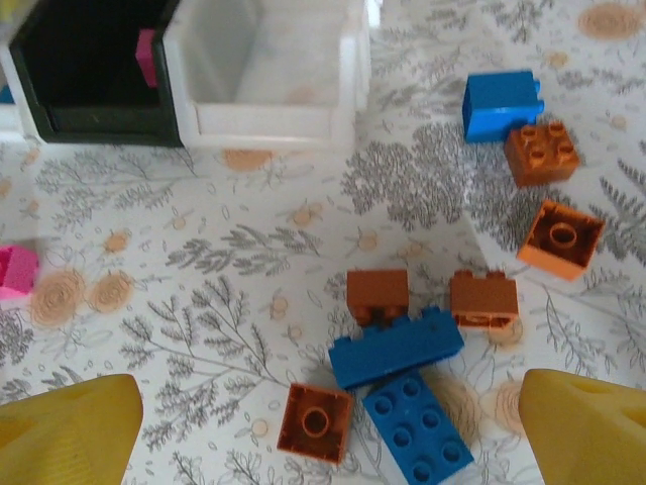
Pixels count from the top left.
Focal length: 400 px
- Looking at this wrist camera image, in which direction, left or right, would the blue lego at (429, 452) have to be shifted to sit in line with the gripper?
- left
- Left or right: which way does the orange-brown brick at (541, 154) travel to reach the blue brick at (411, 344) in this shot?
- left
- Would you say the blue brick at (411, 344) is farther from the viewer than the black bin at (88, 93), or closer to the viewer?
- closer
